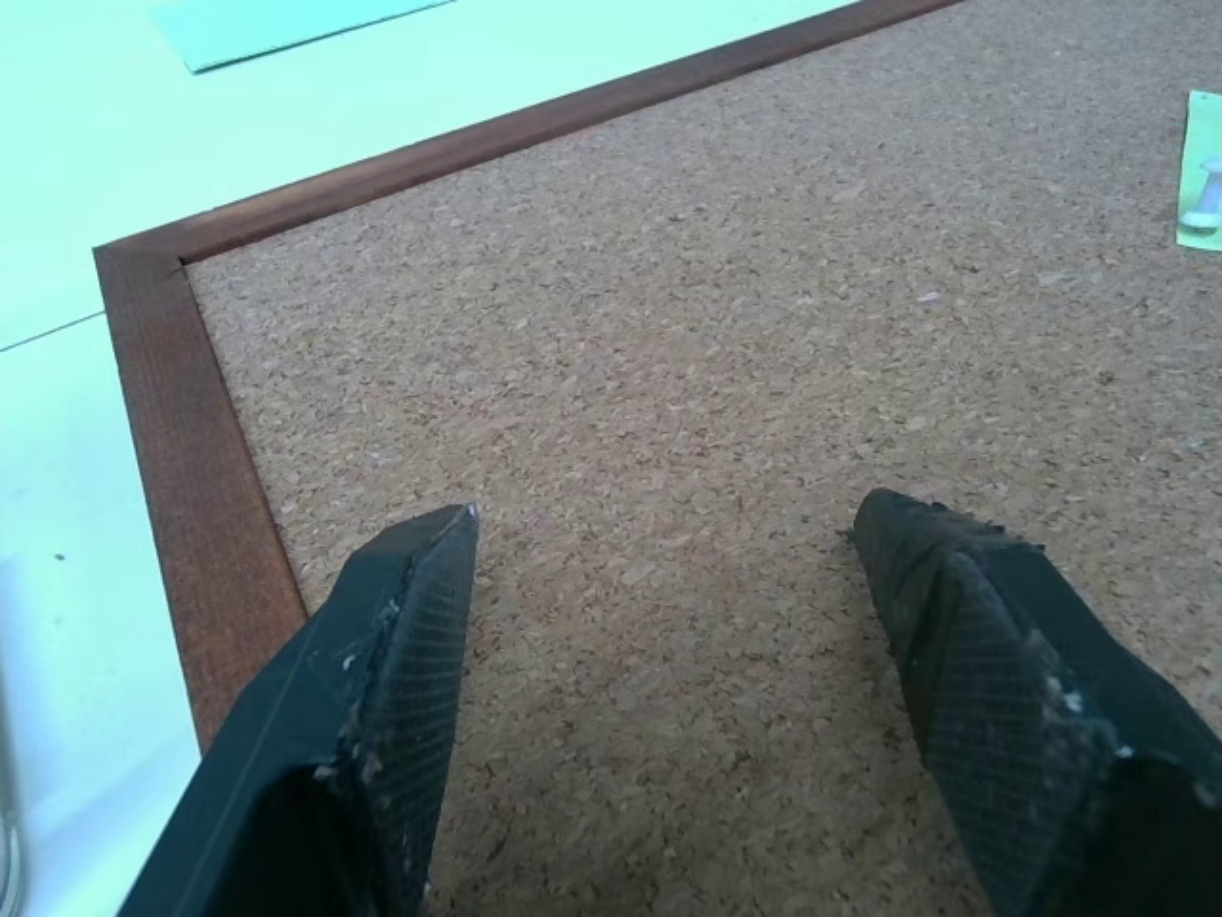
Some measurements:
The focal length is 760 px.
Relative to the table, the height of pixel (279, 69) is 0.0 inches.
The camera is 4.0 inches above the table.
